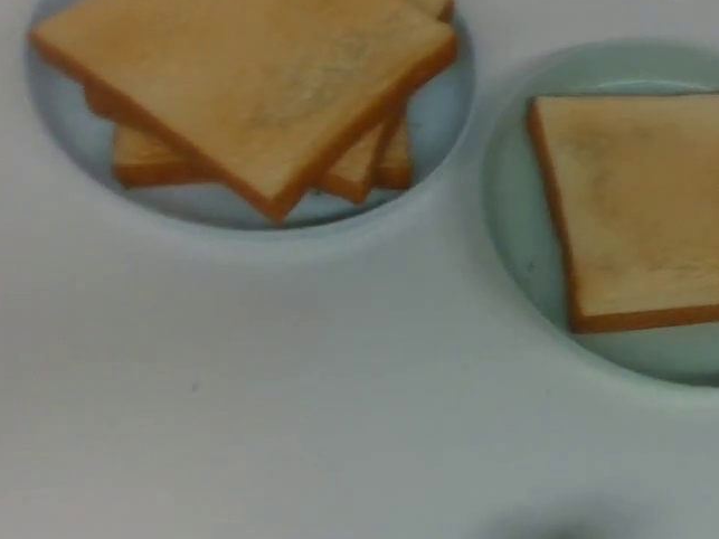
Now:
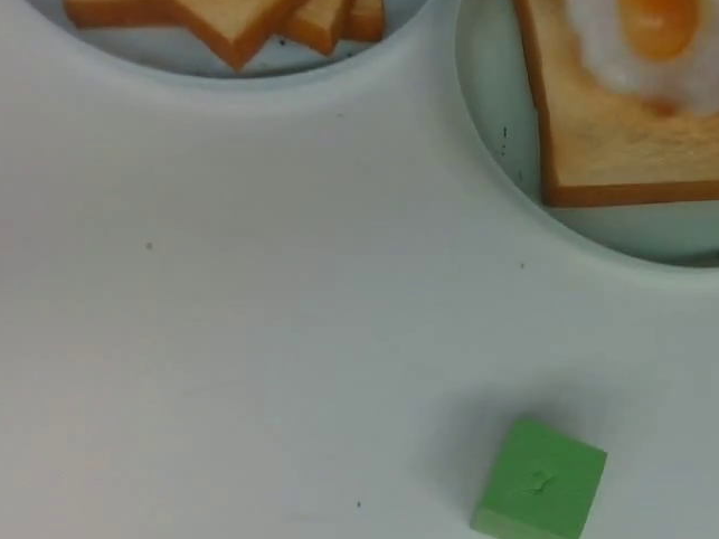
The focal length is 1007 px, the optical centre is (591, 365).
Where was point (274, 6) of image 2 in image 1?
[309, 164]
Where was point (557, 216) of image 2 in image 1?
[582, 342]
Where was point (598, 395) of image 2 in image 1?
[627, 516]
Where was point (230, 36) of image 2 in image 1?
[269, 193]
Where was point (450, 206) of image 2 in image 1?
[479, 337]
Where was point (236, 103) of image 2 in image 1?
[276, 249]
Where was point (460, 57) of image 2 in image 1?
[485, 196]
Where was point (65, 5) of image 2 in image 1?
[113, 168]
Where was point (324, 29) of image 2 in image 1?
[356, 182]
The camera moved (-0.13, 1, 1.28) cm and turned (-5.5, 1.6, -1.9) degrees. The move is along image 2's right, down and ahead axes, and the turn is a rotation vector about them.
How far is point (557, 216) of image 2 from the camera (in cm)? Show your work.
Same point in image 1: (582, 342)
Lens distortion: small
Corrected for the turn = (582, 342) rotated by (5.5, -1.6, 1.9) degrees = (556, 244)
Parallax in y = 244 - 216 = 28 px
Pixels from centre = 244 - 365 = -121 px
Depth = (focal length * move down - pixels from centre * move ahead) / parallax = (1007 * 1 - (-121) * 1.28) / 28 = (1007 - (-154.88)) / 28 = 1161.88 / 28 = 41.5 cm
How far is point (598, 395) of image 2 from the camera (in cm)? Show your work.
Same point in image 1: (627, 516)
Lens distortion: small
Corrected for the turn = (627, 516) rotated by (5.5, -1.6, 1.9) degrees = (595, 419)
Parallax in y = 419 - 395 = 24 px
Pixels from centre = 419 - 365 = 54 px
Depth = (focal length * move down - pixels from centre * move ahead) / parallax = (1007 * 1 - 54 * 1.28) / 24 = (1007 - 69.12) / 24 = 937.88 / 24 = 39.1 cm
